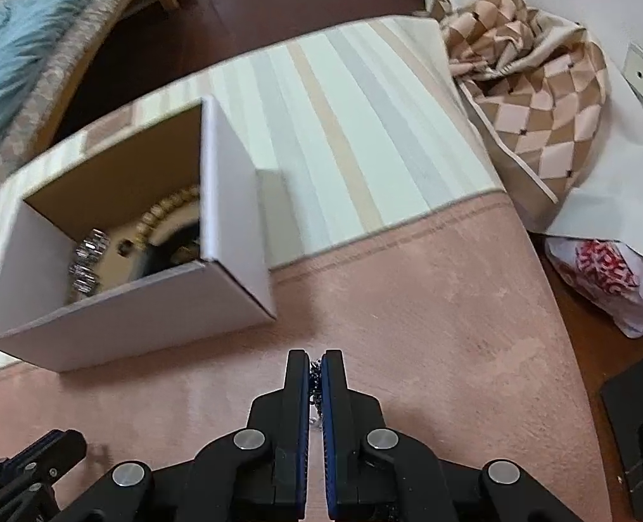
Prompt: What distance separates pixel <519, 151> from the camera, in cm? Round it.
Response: 54 cm.

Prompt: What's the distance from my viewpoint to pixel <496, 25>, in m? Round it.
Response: 0.56 m.

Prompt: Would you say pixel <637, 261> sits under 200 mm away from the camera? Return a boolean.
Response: False

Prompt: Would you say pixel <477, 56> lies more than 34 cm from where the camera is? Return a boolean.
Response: True

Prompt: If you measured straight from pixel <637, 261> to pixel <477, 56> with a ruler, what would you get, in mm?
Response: 436 mm.

